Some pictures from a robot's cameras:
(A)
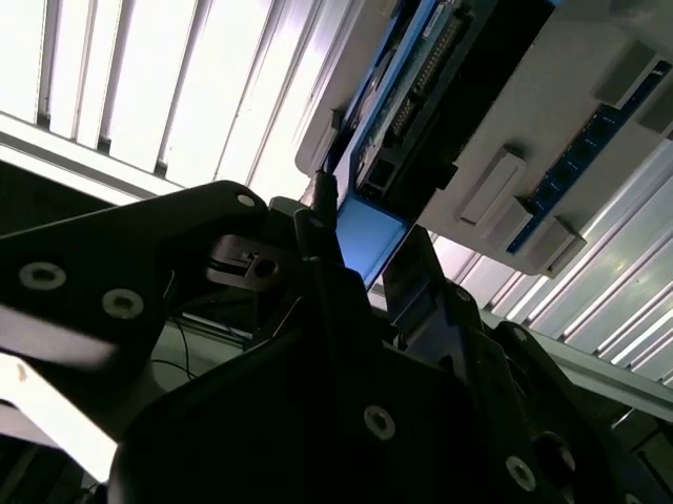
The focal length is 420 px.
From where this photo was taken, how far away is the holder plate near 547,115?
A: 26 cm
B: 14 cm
A
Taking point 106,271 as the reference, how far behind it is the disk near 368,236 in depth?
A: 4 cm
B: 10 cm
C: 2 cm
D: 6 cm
D
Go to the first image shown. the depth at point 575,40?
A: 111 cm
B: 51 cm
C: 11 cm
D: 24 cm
D
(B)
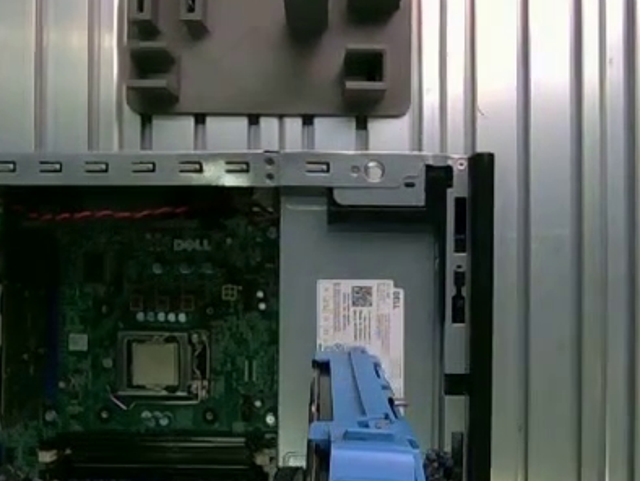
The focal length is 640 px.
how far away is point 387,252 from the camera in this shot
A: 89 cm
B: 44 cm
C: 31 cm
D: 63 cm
C
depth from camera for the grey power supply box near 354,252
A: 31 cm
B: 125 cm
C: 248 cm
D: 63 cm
A
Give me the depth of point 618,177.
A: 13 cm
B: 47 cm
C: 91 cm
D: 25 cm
B
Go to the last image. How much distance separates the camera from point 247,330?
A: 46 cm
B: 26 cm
A
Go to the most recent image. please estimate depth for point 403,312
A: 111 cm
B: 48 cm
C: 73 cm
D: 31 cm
D
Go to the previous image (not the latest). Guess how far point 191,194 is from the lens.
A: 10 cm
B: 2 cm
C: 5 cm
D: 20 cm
A
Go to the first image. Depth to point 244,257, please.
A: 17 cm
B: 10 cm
B
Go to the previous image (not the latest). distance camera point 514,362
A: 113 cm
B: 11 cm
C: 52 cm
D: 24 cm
B
